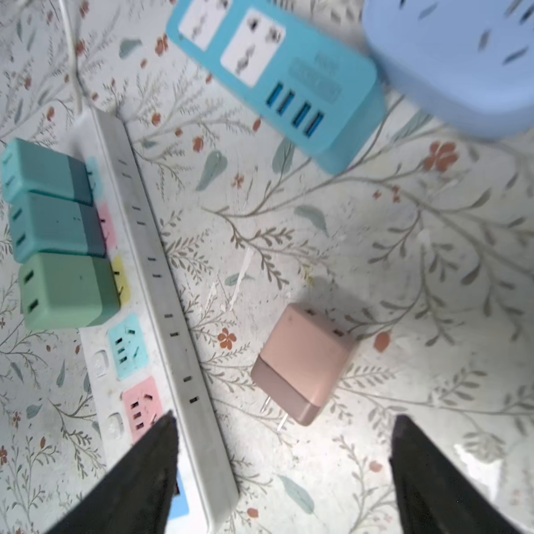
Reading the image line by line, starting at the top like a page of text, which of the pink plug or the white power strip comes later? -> the pink plug
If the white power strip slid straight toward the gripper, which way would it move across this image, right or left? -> right
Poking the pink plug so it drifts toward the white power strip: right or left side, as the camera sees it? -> right
